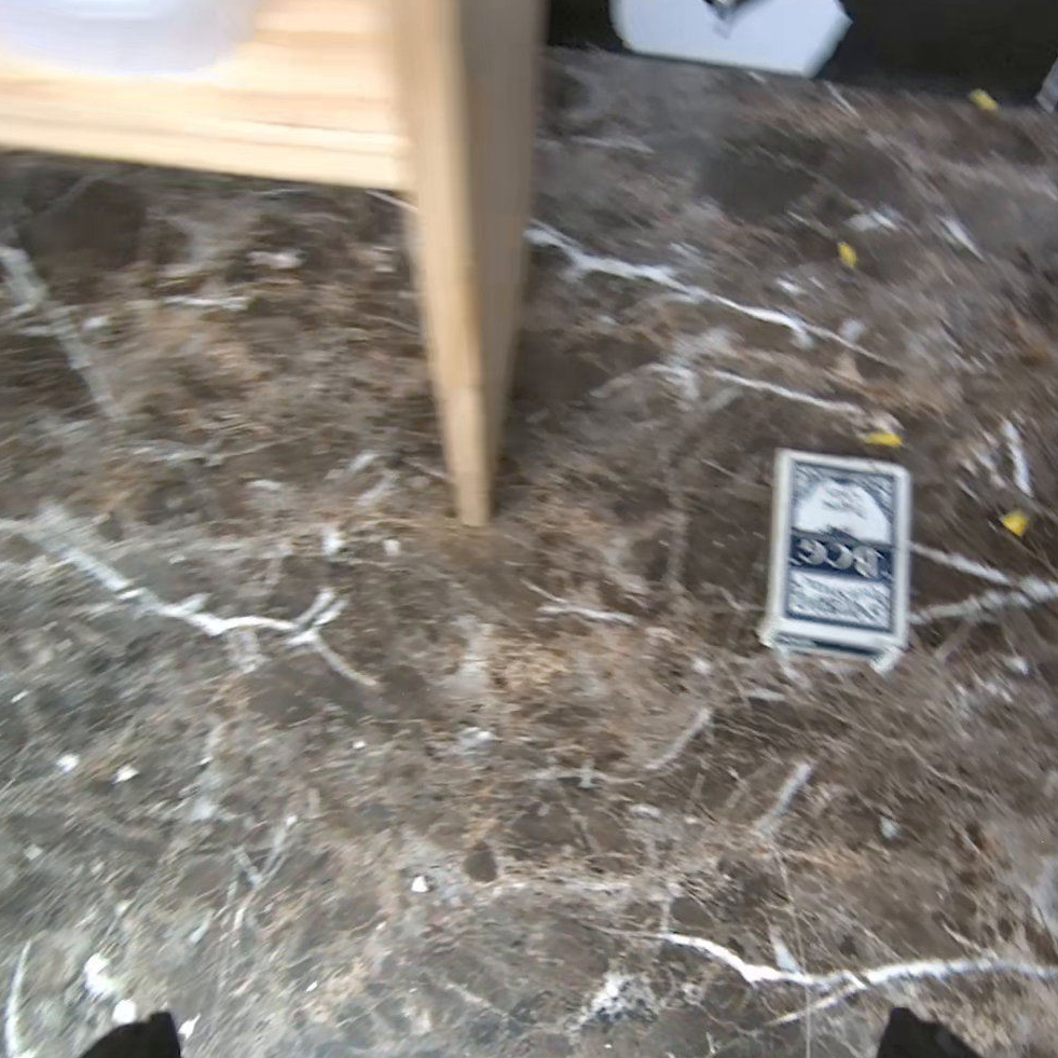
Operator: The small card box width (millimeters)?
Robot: 67 millimetres
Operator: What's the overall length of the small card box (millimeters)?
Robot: 96 millimetres
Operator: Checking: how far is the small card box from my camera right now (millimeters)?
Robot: 358 millimetres
